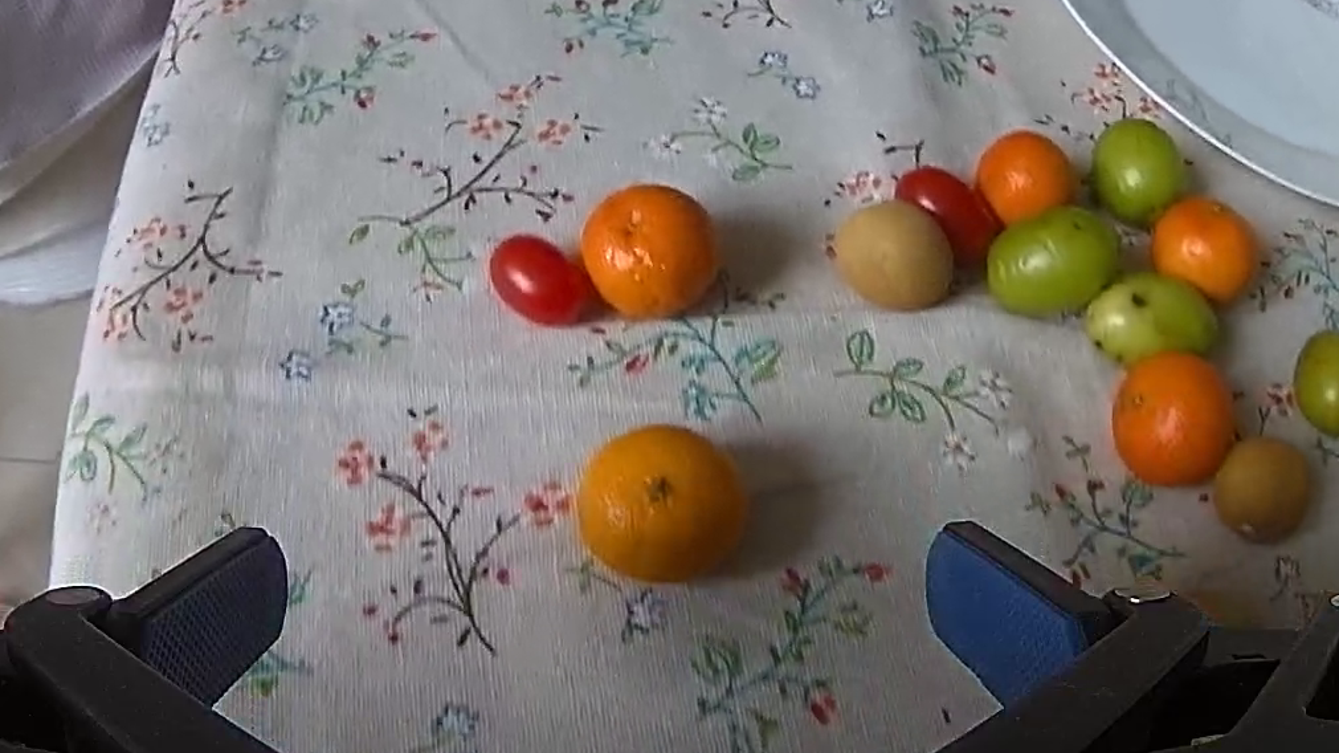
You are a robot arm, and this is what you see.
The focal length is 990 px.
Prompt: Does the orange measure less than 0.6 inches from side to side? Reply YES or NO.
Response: NO

